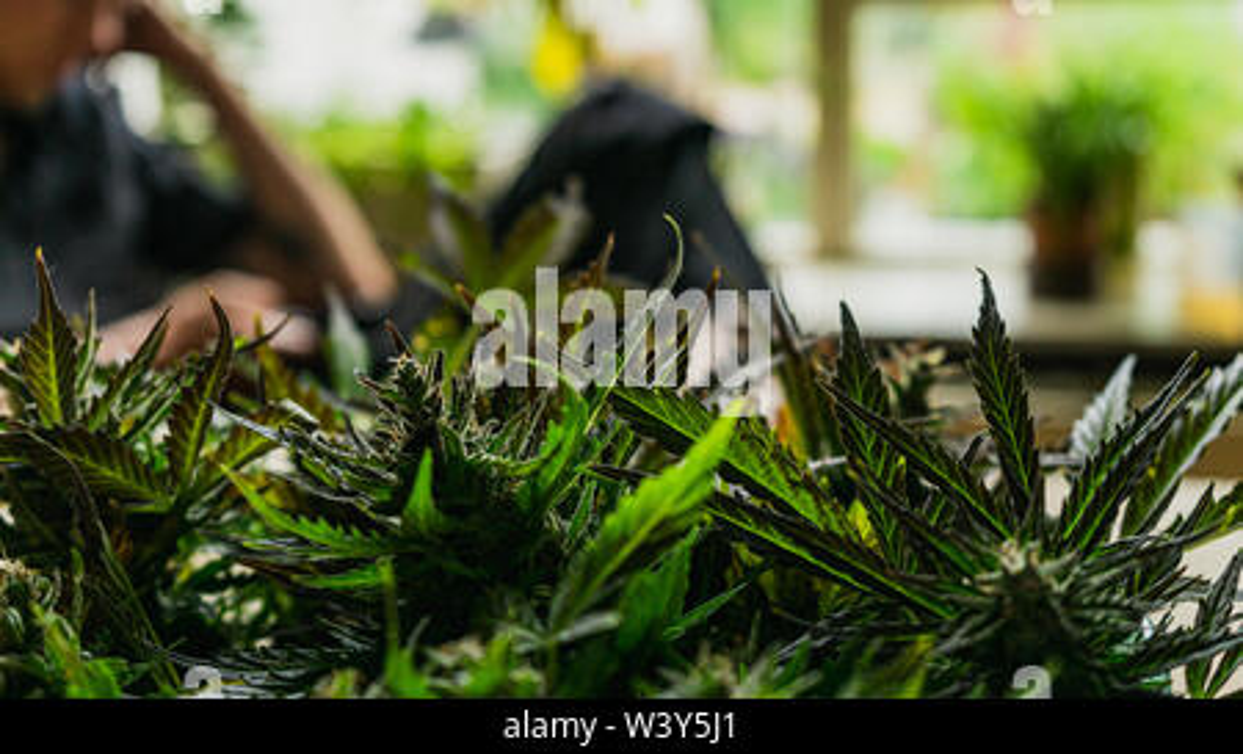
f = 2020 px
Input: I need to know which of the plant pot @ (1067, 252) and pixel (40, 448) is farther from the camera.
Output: The plant pot @ (1067, 252).
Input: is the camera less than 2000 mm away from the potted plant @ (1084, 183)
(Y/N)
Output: N.
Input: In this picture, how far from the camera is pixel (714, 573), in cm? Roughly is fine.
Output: Roughly 93 cm.
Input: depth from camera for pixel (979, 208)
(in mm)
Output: Roughly 2919 mm.
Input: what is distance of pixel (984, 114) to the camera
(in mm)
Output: Roughly 2701 mm.
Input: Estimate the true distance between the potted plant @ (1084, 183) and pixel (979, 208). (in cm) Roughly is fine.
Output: Roughly 46 cm.
